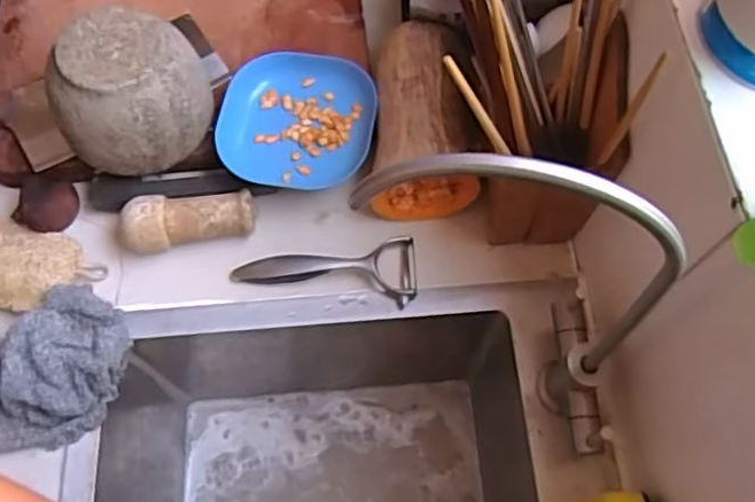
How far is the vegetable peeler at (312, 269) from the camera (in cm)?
57.3
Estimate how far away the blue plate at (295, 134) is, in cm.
60.3
